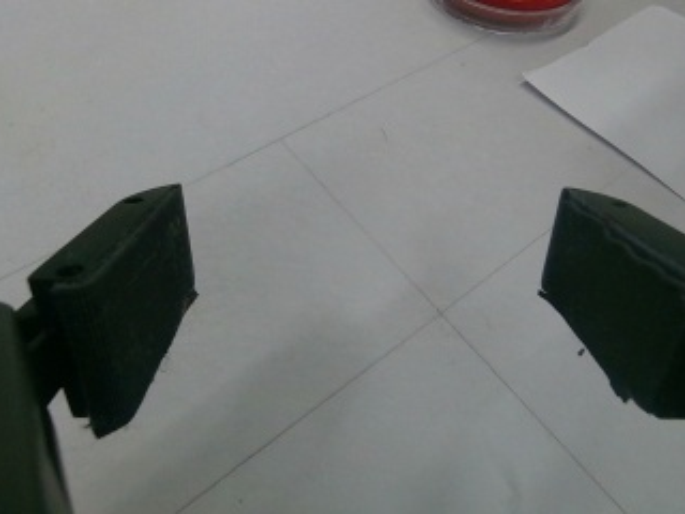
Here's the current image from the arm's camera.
Note to self: check how much farther the spot at pixel (x=337, y=264) is from the camera than the spot at pixel (x=382, y=420). Give it in millimeters. ~25 millimetres
I'd like the distance from the camera to the spot at pixel (x=600, y=33). Give it in millimeters. ~226 millimetres
I want to know how far the spot at pixel (x=521, y=277) is from the camera. Give it in millimeters. ~154 millimetres
camera to the spot at pixel (x=448, y=341) distance pls
Give it in millimeters. ~141 millimetres
how far the spot at pixel (x=337, y=264) from the spot at pixel (x=382, y=420)
Give it in millimeters. ~51 millimetres
What depth would a depth sensor at the camera report for the spot at pixel (x=191, y=22), in millimeters? ~216 millimetres
